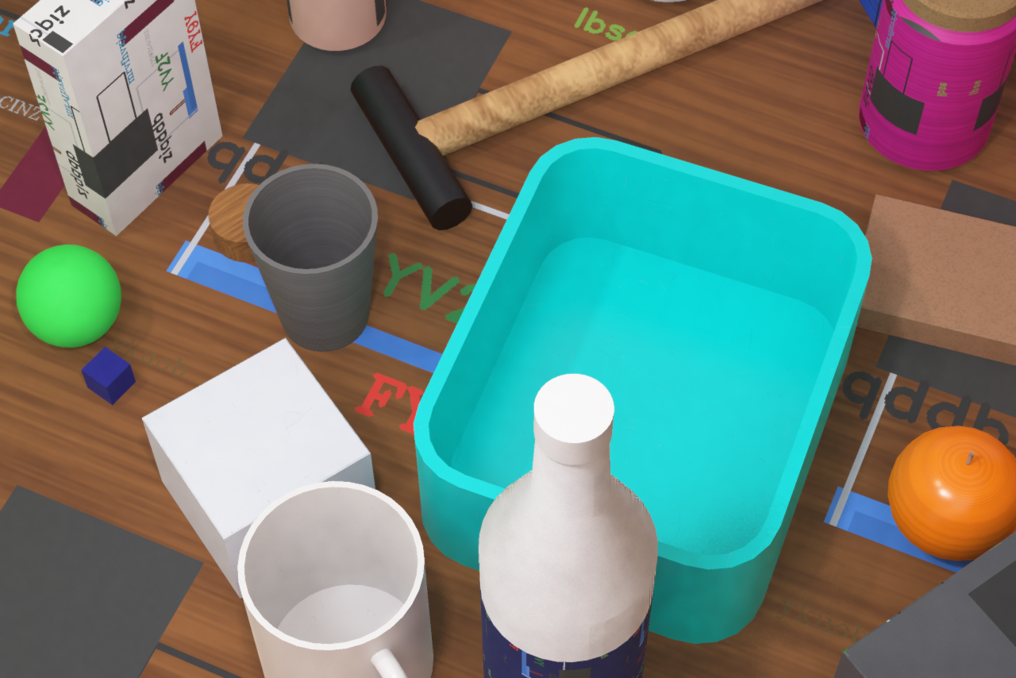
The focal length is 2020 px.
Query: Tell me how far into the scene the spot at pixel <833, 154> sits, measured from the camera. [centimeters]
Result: Approximately 119.7 centimetres.
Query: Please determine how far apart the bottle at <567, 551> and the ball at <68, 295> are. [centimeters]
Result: Approximately 39.3 centimetres.
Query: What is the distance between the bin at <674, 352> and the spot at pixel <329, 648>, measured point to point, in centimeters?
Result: Approximately 30.2 centimetres.
